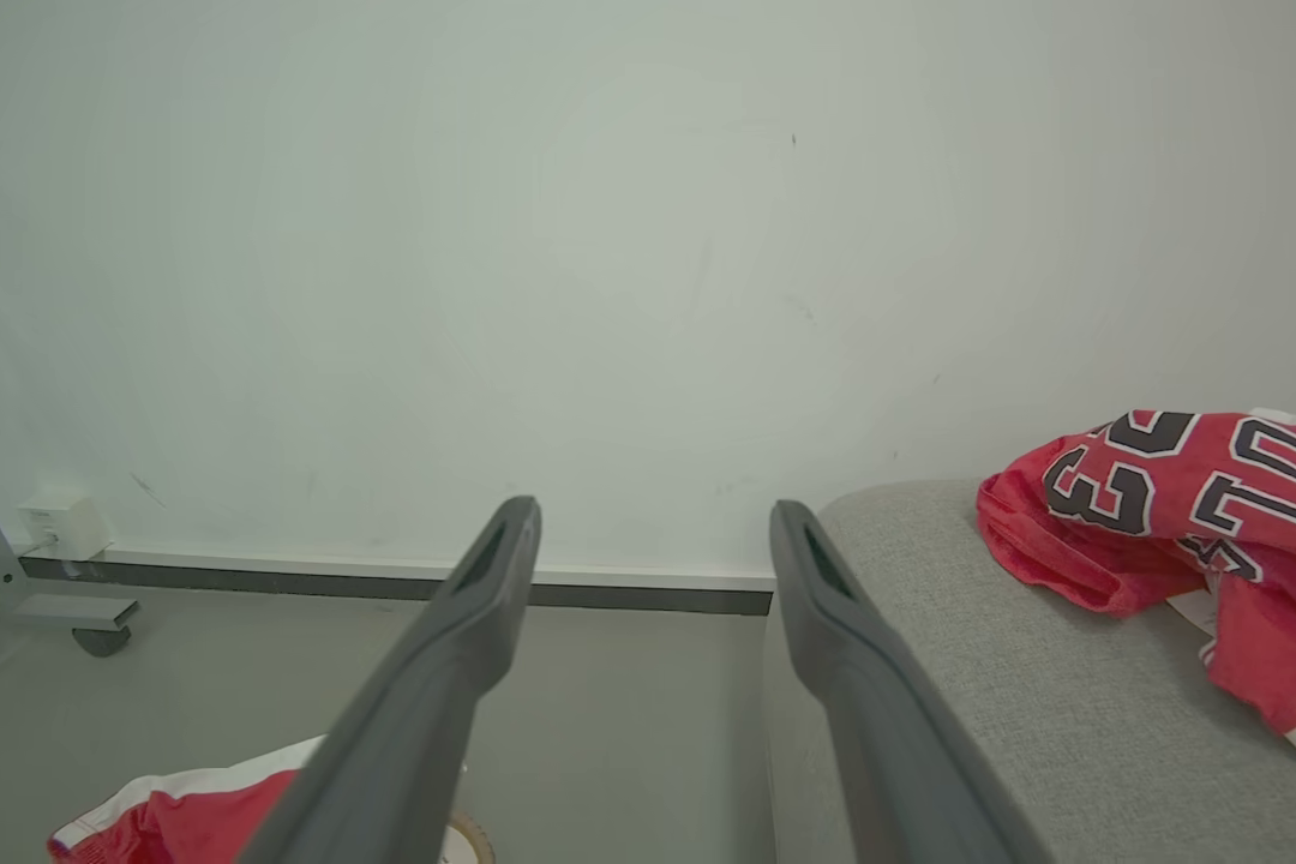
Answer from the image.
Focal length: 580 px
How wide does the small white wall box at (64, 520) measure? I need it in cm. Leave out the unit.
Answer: 10.4
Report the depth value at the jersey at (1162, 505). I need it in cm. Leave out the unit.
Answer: 27.0
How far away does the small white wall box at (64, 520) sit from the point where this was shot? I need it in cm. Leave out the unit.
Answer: 80.8
